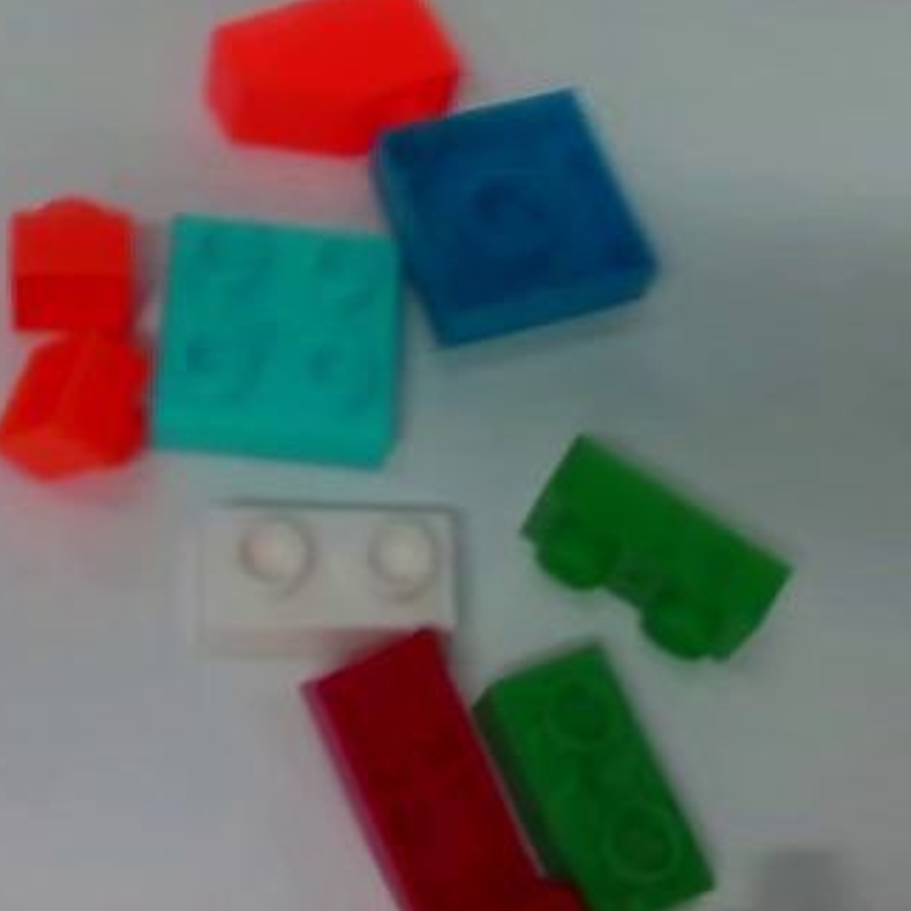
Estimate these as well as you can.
Would the red block seen at (x=315, y=74) have to shift to the right or to the left to be centred horizontally in the shot?
=> right
Which direction, right or left, would a robot push the blue tile seen at (x=516, y=230) to get it to the red block seen at (x=315, y=74)?
=> left
With the gripper camera view in mind, would the blue tile seen at (x=516, y=230) be narrower than 0.6 inches? Answer yes or no.
=> no
To put the blue tile seen at (x=516, y=230) where the white block seen at (x=295, y=578) is, should it go right or left in the photo?
=> left
if the fingers only open to 2 inches, is the white block seen at (x=295, y=578) narrow enough for them? Answer yes or no.
=> yes
Toward the white block seen at (x=295, y=578), does the blue tile seen at (x=516, y=230) need to move up or down in the image?
=> down
Which vertical direction in the frame gets the red block seen at (x=315, y=74) over to the blue tile seen at (x=516, y=230)?
=> down
